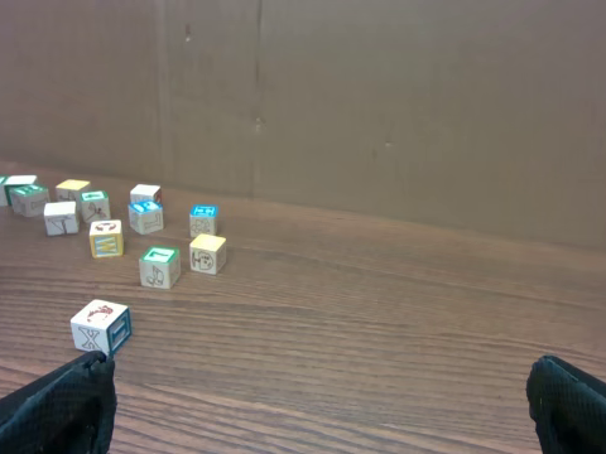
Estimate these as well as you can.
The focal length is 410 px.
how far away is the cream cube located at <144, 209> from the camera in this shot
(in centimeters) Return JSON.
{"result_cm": 49.7}

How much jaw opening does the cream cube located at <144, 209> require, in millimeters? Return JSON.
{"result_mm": 39}

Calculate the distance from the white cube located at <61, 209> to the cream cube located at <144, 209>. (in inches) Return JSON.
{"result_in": 3.5}

